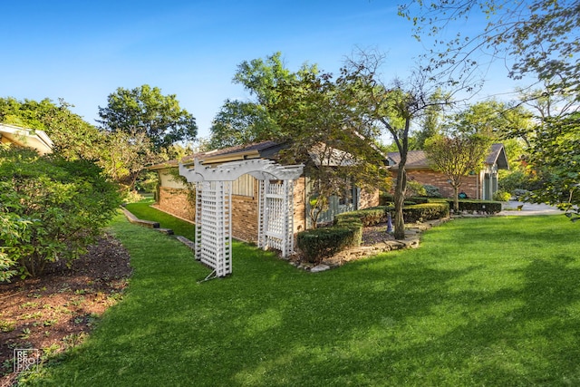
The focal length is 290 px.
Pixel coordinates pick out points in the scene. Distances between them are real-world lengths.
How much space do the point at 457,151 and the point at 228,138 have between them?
22.3 meters

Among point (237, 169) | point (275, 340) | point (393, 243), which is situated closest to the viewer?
point (275, 340)

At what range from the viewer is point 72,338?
3881 mm

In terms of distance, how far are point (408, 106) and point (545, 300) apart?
20.1 ft

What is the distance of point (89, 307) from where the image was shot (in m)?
4.82

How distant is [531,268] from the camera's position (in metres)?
6.14

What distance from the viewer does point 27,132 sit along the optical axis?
911 cm

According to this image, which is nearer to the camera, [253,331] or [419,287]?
[253,331]

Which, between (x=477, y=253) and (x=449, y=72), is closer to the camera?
(x=449, y=72)

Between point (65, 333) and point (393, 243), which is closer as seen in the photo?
point (65, 333)

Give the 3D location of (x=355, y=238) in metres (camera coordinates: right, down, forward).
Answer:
(1.84, 1.27, 8.12)

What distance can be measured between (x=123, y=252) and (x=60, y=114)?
18.6m

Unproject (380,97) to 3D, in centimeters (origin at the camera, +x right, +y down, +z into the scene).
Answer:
(275, -293, 884)

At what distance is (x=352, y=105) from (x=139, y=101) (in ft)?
139

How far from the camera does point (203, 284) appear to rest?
19.9ft

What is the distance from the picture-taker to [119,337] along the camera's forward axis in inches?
156

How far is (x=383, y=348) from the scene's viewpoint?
3586 mm

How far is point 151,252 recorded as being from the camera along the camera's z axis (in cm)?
834

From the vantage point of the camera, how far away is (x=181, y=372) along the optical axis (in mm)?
3236

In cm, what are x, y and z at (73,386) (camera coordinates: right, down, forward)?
(-227, 203, 304)

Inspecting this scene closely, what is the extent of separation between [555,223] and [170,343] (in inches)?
547

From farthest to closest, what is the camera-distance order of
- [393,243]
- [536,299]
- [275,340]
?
[393,243] → [536,299] → [275,340]

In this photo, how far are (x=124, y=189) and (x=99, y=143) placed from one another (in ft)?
13.8
